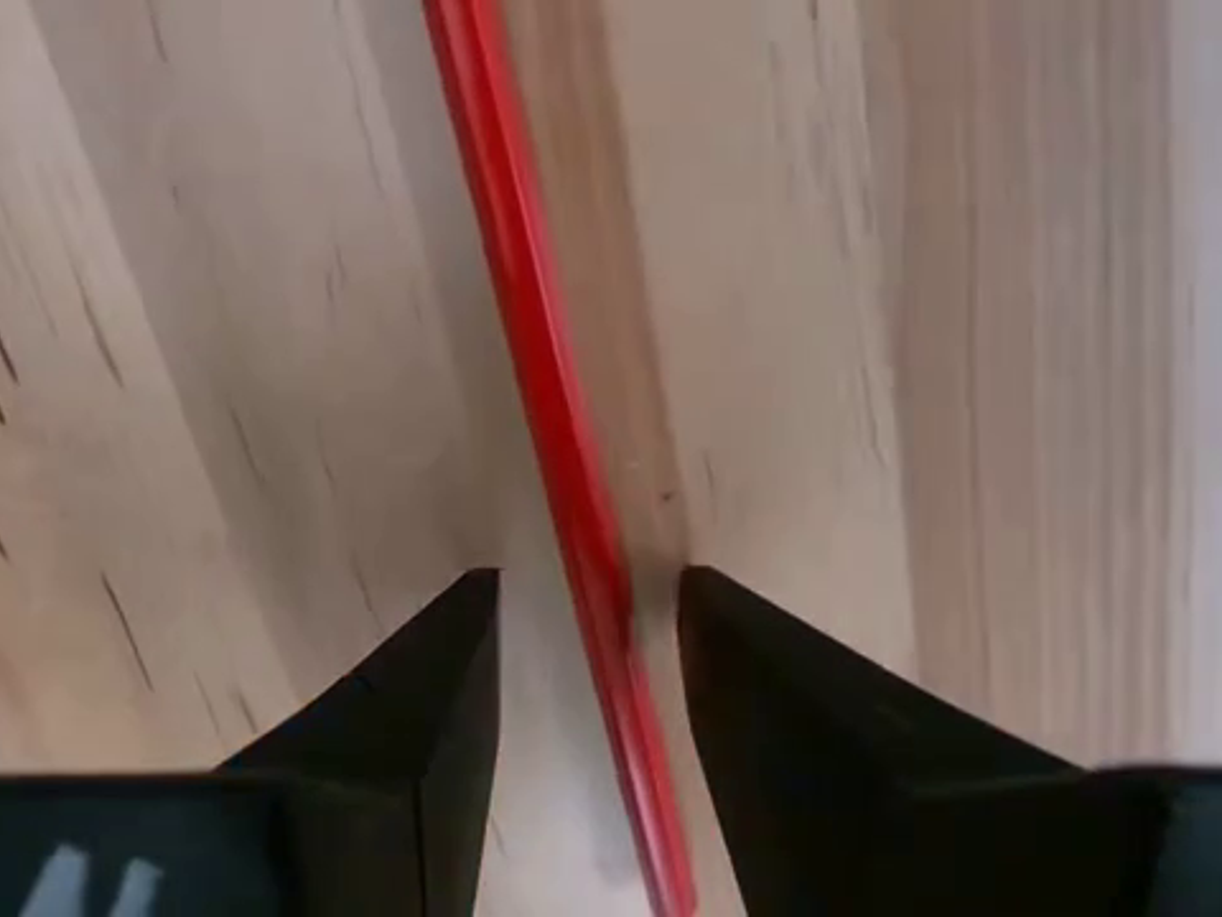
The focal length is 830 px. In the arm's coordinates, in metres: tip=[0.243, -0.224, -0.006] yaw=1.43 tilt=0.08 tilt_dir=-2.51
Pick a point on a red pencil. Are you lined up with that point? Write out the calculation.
Red pencil: pixel (546, 434)
Going straight down, the gripper lands at: (600, 595)
Error right in the picture ≈ -0.007 m
Error up in the picture ≈ 0.022 m
Picture right, in the arm's axes = (cos(yaw), sin(yaw)) = (cos(1.43), sin(1.43)) = (0.140, 0.990)
Picture up, in the arm's axes = (-sin(yaw), cos(yaw)) = (-0.990, 0.140)
Move = error right · picture right + error up · picture up = -0.007 · (0.140, 0.990) + 0.022 · (-0.990, 0.140) = (-0.023, -0.004) m
Goal = tip + move = (0.243, -0.224) + (-0.023, -0.004) = (0.220, -0.228) m
Length of the move = √((-0.023)² + (-0.004)²) = 0.023 m
Lined up (within 0.02 m)? 0.023 ≥ 0.02, so no
